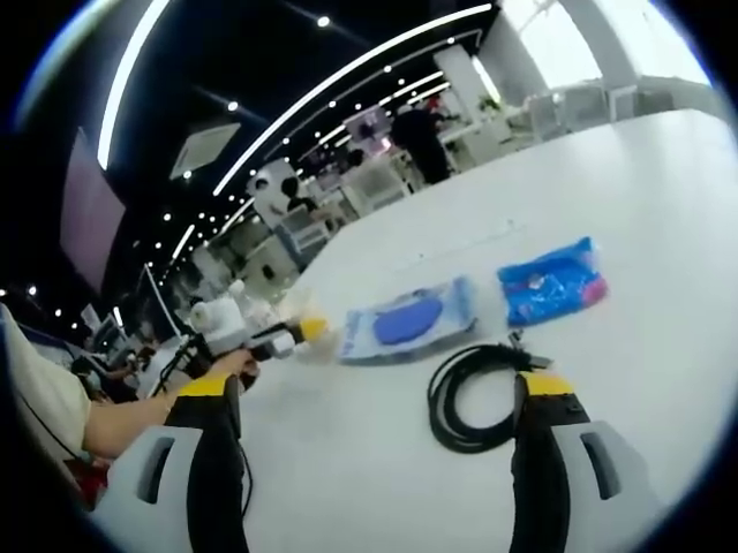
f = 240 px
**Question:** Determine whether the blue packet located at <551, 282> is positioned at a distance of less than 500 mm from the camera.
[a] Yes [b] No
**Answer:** [a] Yes

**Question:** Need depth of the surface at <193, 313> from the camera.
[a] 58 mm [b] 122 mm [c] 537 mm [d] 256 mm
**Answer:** [d] 256 mm

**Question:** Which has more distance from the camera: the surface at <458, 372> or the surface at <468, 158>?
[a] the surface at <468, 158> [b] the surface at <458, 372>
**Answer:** [a] the surface at <468, 158>

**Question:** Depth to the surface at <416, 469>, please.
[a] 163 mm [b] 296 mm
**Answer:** [a] 163 mm

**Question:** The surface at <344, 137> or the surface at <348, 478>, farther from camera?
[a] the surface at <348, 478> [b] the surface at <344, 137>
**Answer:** [b] the surface at <344, 137>

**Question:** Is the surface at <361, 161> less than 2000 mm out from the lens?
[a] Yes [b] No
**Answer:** [b] No

